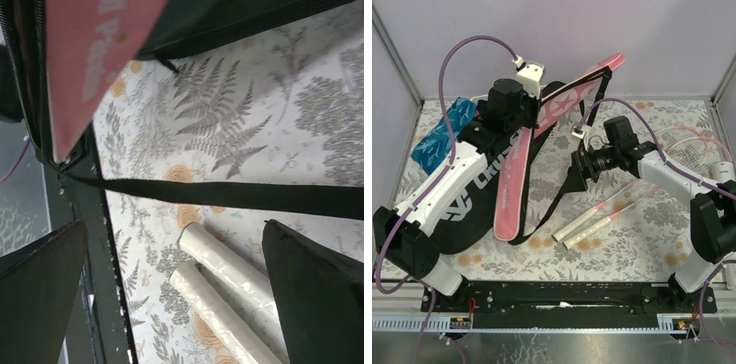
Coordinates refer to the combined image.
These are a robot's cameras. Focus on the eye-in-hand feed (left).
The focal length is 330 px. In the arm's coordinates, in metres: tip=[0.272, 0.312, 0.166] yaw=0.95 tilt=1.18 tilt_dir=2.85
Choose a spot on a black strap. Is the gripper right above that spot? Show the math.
Black strap: pixel (306, 199)
Where the gripper would land: (295, 235)
Offset right in the picture ≈ 0.011 m
Offset up in the picture ≈ 0.029 m
Picture right, in the arm's axes = (cos(yaw), sin(yaw)) = (cos(0.95), sin(0.95)) = (0.582, 0.813)
Picture up, in the arm's axes = (-sin(yaw), cos(yaw)) = (-0.813, 0.582)
Move = offset right × picture right + offset up × picture up = 0.011 × (0.582, 0.813) + 0.029 × (-0.813, 0.582) = (-0.017, 0.026) m
New position = tip + move = (0.272, 0.312) + (-0.017, 0.026) = (0.255, 0.338) m
Distance to move = √((-0.017)² + 0.026²) = 0.031 m
Lined up (within 0.02 m)? 0.031 ≥ 0.02, so no
